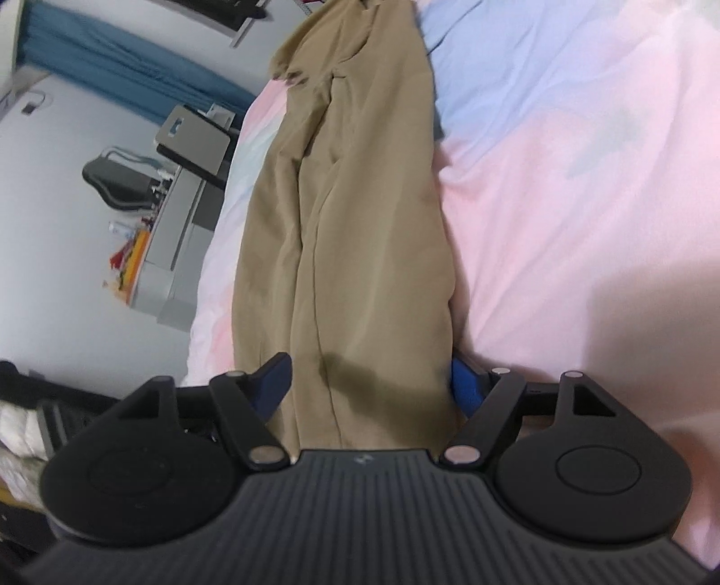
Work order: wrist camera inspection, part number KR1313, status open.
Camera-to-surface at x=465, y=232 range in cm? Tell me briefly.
Maybe 16.9 centimeters.

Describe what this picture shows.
A black two-fingered gripper reaches towards a tan piece of clothing laid out on a bed with pastel pink and blue bedding, with a desk and a blue curtain in the background.

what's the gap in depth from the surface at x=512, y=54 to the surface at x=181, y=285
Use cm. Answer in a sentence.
That's about 101.5 centimeters.

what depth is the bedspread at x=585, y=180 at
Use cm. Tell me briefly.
Maybe 12.1 centimeters.

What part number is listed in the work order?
The part number listed is KR1313.

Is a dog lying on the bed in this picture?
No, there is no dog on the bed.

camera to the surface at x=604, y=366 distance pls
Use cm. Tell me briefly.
10.5 centimeters, roughly.

